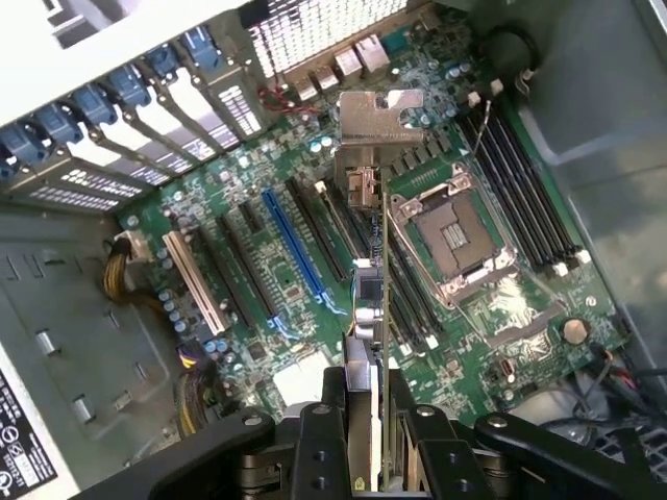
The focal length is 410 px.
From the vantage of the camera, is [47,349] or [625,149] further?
[625,149]

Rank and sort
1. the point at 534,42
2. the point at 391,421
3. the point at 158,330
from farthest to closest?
the point at 158,330 > the point at 534,42 > the point at 391,421

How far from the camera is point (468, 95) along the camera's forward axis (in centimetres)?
30.9

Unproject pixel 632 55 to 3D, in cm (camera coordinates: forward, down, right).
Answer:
(20.8, -10.2, 15.4)

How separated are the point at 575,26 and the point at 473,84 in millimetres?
94

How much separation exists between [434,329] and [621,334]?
15.5 centimetres

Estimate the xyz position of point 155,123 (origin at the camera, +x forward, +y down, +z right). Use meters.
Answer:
(0.231, -0.074, -0.100)

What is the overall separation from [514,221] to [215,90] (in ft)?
0.784

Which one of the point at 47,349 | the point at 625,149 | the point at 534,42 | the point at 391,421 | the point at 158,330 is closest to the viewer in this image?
the point at 391,421

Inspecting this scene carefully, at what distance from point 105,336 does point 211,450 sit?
20.1 cm

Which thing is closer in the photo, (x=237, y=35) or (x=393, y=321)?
(x=237, y=35)

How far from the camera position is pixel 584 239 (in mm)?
324

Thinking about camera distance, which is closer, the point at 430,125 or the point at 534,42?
the point at 534,42

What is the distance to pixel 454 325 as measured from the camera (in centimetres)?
32.7

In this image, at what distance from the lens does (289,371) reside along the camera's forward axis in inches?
12.62

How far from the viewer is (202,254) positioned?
12.79 inches

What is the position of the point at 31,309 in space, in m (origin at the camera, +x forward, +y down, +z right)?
(0.206, 0.028, -0.153)

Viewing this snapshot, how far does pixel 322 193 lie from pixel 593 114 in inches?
7.41

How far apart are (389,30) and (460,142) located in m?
0.101

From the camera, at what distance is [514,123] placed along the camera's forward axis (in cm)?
32.7

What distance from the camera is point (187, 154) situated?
0.292m

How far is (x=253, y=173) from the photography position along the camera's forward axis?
32.6 cm

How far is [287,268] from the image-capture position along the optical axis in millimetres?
327
